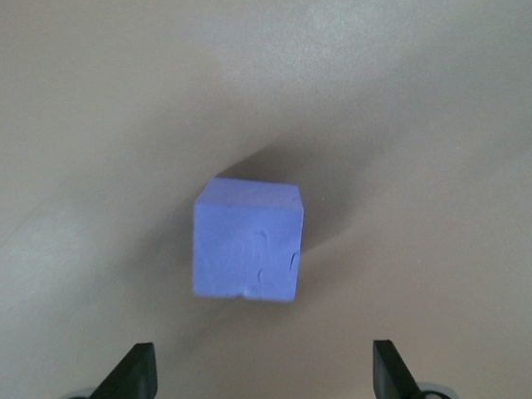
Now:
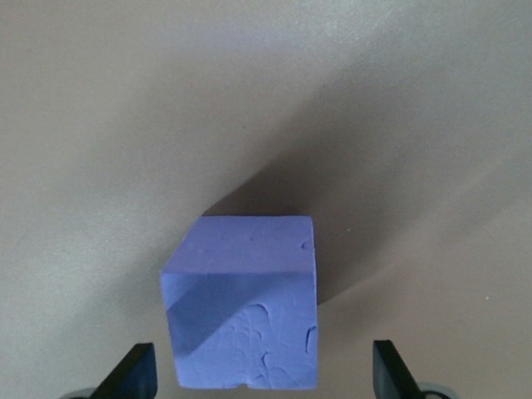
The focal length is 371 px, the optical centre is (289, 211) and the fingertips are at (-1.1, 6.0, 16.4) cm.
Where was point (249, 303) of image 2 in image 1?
[255, 230]
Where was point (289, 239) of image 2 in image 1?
[283, 194]
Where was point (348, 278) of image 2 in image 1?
[321, 234]
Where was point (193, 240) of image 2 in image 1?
[212, 189]
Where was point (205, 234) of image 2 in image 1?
[221, 187]
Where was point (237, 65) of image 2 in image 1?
[257, 68]
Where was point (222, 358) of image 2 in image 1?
[229, 271]
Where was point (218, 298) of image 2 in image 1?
[233, 225]
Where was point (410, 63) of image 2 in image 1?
[376, 83]
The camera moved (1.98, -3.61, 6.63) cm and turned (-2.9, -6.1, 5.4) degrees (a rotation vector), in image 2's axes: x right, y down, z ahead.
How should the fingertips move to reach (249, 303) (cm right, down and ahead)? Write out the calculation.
In image 1: (255, 230)
Lens distortion: small
Without the rotation = (255, 230) rotated by (2.9, 6.1, -5.4) degrees = (296, 212)
Parallax in y = 212 - 303 = -91 px
Pixels from centre = 212 - 211 = 1 px
Depth = (focal length · move down - pixels from centre · move ahead) / parallax = (371 · (-3.61) - 1 · 6.63) / (-91) = (-1339.31 - 6.63) / (-91) = -1345.94 / (-91) = 14.8 cm
Right of the camera = (x - centre x) · depth / focal length = (249 - 289) · 14.8 / 371 = -1.6 cm
Down from the camera = (y - centre y) · depth / focal length = (303 - 211) · 14.8 / 371 = 3.7 cm
From the fingertips = (right, down, depth) - fingertips = (-1.6, 3.7, 14.8) - (-1.1, 6.0, 16.4) = (-0.5, -2.3, -1.6) cm
Would closing now pinch that exact spot? no
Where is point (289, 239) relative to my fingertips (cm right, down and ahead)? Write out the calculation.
In image 1: (283, 194)
Lens distortion: small
Without the rotation = (283, 194) rotated by (2.9, 6.1, -5.4) degrees = (320, 174)
Parallax in y = 174 - 239 = -65 px
Pixels from centre = 174 - 211 = -37 px
Depth = (focal length · move down - pixels from centre · move ahead) / parallax = (371 · (-3.61) - (-37) · 6.63) / (-65) = (-1339.31 - (-245.31)) / (-65) = -1094 / (-65) = 16.8 cm
Right of the camera = (x - centre x) · depth / focal length = (289 - 289) · 16.8 / 371 = 0.0 cm
Down from the camera = (y - centre y) · depth / focal length = (239 - 211) · 16.8 / 371 = 1.3 cm
From the fingertips = (right, down, depth) - fingertips = (0.0, 1.3, 16.8) - (-1.1, 6.0, 16.4) = (1.1, -4.7, 0.4) cm
Would closing now pinch that exact spot? no
